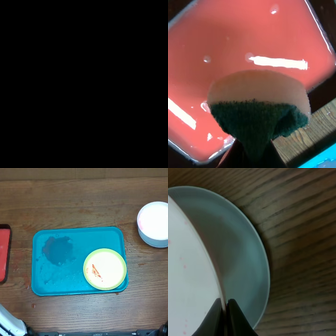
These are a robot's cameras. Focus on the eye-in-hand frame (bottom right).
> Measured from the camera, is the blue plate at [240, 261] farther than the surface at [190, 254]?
Yep
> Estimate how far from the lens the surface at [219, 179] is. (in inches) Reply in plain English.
The z-distance from the camera to the surface at [219, 179] is 6.1in.
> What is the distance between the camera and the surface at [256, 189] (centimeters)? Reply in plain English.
The camera sees the surface at [256, 189] at a depth of 15.1cm.
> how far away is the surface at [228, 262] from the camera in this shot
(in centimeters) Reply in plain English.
The surface at [228, 262] is at a depth of 16.3cm.
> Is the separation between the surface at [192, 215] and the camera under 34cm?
Yep
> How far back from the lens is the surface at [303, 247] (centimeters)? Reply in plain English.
The depth of the surface at [303, 247] is 15.4cm.
